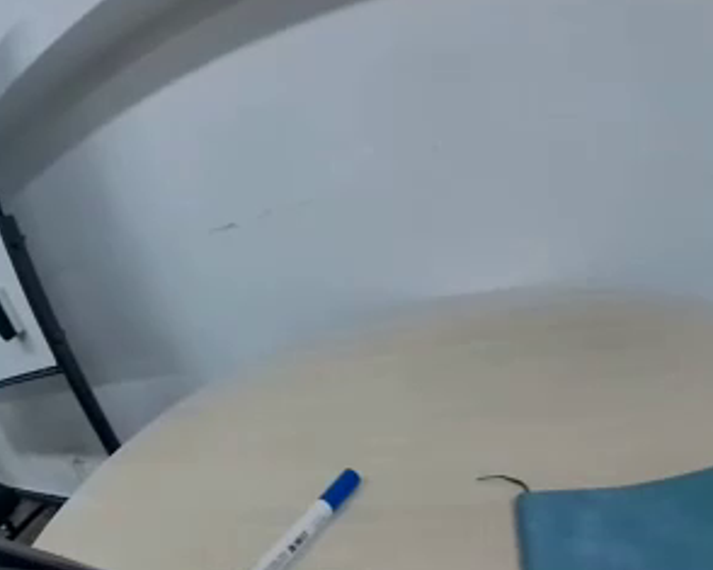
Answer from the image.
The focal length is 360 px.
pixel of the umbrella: No umbrella in view
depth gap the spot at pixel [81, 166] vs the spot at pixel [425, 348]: 29.5 centimeters
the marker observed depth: 21.7 centimeters
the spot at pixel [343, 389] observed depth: 45.2 centimeters
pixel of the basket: Not found
